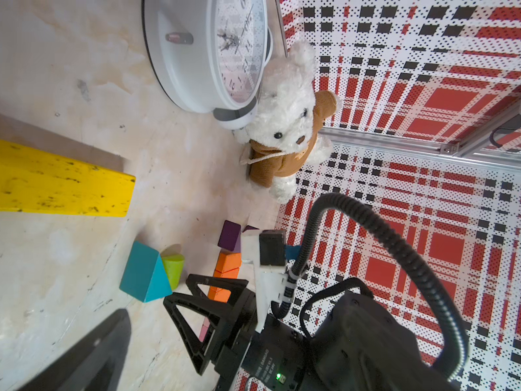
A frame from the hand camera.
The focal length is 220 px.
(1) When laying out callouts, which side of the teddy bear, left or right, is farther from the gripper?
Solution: Right.
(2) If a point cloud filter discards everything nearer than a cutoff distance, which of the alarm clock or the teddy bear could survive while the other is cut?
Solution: The teddy bear.
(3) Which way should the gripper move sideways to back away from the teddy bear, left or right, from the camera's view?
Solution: Left.
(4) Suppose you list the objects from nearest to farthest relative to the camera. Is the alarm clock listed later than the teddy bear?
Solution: No.
